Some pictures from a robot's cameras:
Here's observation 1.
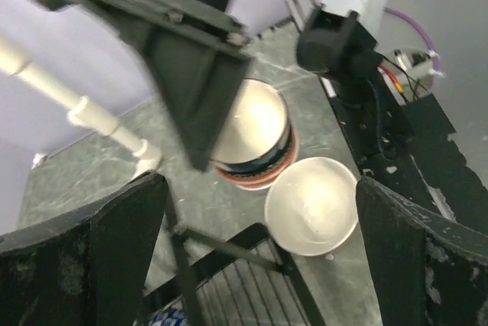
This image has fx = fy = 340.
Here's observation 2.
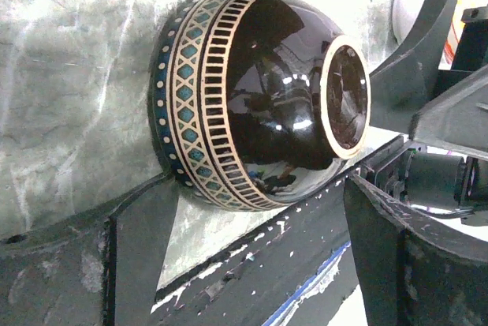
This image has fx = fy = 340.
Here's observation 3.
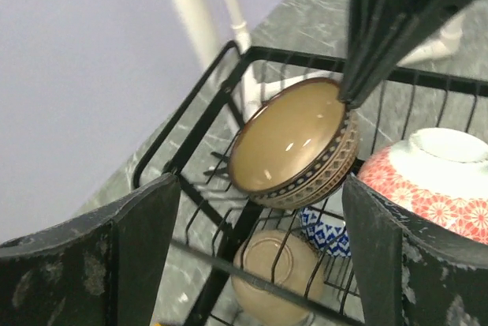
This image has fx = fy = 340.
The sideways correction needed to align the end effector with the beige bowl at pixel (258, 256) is 12 mm to the left.
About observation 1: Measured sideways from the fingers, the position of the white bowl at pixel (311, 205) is 54 mm to the right.
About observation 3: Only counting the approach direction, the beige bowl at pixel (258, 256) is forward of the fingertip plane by 61 mm.
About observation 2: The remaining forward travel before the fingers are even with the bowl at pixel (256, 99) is 9 mm.
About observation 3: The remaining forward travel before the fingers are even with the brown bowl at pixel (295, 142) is 70 mm.
